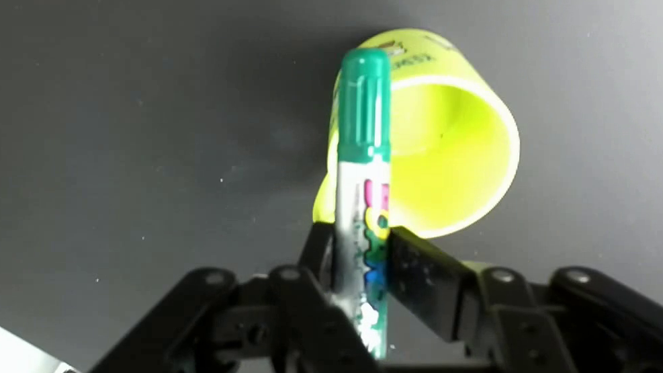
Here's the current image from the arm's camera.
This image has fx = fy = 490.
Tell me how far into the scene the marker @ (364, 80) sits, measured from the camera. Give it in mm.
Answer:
It's 153 mm away.
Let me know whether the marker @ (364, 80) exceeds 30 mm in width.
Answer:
no
